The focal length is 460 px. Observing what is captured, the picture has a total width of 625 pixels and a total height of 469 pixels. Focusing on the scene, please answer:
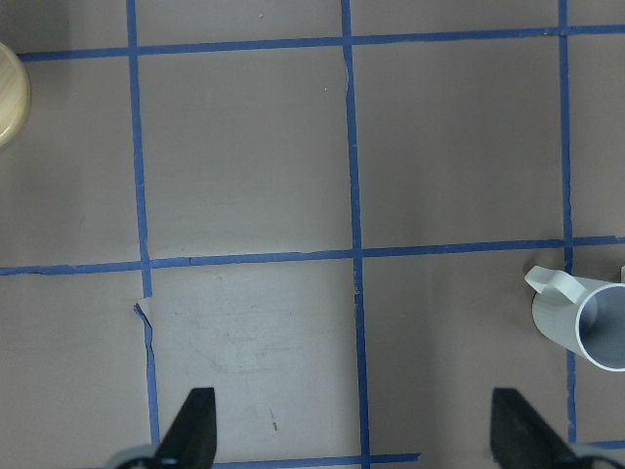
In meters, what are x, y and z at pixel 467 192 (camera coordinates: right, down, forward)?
(0.164, -0.047, 0.509)

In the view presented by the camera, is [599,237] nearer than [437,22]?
No

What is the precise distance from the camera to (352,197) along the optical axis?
50.9 centimetres

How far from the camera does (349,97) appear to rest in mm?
496

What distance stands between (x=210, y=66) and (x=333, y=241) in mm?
232

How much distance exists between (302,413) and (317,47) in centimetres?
41.6

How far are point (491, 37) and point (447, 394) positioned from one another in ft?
1.324

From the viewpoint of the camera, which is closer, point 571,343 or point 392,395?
point 571,343

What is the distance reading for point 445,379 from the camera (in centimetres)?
53.5

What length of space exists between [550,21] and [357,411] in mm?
485

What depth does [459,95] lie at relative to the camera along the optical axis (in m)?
0.496

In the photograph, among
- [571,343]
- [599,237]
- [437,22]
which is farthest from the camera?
[599,237]

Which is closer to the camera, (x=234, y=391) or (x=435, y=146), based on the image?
(x=435, y=146)

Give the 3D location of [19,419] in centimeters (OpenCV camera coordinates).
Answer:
(-35.9, 22.0, 54.0)

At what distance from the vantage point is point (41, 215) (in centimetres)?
50.8

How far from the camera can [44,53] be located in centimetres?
48.7

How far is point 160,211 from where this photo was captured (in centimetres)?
50.9

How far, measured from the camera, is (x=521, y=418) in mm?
128

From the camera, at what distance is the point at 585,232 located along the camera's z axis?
1.696 feet

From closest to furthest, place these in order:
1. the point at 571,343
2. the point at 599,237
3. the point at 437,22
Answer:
the point at 571,343 < the point at 437,22 < the point at 599,237

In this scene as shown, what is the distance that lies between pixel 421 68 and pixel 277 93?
15.7 cm

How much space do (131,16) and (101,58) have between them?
5.5 cm

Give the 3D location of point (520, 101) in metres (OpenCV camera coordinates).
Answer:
(0.219, -0.146, 0.498)
